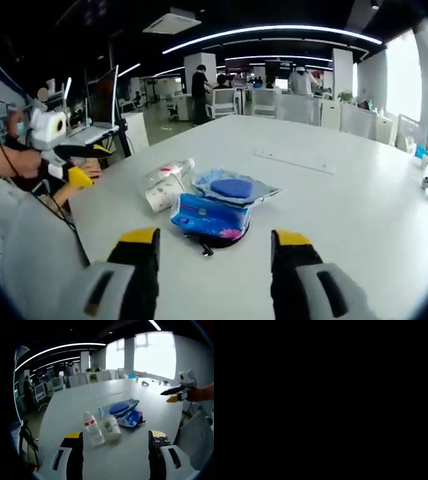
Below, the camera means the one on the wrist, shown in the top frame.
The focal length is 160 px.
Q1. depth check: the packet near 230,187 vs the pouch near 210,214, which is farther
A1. packet

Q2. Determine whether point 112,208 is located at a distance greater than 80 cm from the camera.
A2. No.

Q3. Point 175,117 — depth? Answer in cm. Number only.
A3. 476.6

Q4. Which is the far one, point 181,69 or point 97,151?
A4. point 181,69

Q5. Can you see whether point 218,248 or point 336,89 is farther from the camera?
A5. point 336,89

